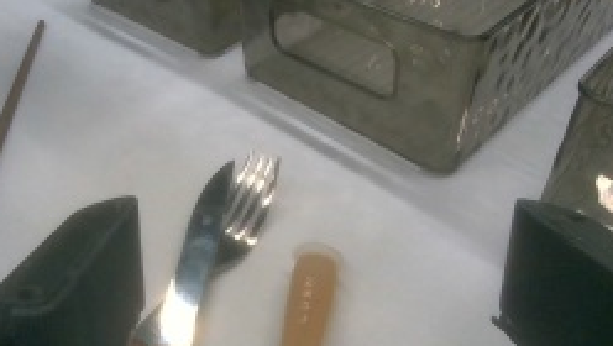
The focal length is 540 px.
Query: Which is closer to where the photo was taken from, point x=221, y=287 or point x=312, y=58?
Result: point x=221, y=287
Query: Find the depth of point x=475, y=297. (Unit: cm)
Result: 22 centimeters
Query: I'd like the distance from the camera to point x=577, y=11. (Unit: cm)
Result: 30 centimeters
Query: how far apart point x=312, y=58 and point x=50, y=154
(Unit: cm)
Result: 15 centimeters
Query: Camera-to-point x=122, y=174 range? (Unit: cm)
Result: 28 centimeters
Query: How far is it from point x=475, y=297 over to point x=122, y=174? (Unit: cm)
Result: 18 centimeters
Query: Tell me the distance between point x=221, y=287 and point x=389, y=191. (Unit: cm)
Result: 10 centimeters
